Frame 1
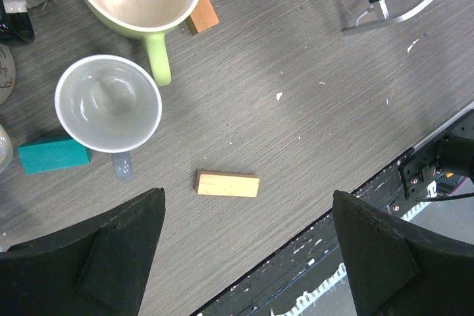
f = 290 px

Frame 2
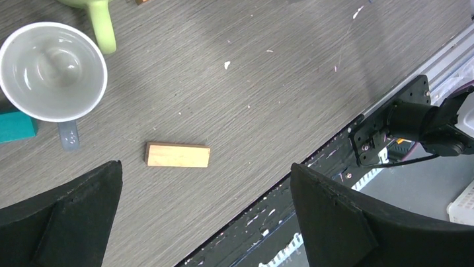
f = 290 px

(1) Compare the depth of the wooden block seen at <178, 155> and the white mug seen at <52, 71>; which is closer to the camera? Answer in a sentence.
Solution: Between the white mug seen at <52, 71> and the wooden block seen at <178, 155>, the nearer to the camera turns out to be the white mug.
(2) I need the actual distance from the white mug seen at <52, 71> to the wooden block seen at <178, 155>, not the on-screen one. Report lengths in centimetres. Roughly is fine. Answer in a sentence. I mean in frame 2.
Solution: In the real scene, the white mug seen at <52, 71> and the wooden block seen at <178, 155> are separated by 15cm, point to point.
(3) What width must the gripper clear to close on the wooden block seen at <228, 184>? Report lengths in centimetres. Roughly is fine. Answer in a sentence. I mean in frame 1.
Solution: Side to side, the width of the wooden block seen at <228, 184> is about 3cm.
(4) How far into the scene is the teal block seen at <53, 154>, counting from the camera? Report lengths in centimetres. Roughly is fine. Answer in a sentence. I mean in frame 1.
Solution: The teal block seen at <53, 154> appears at a camera distance of 25cm.
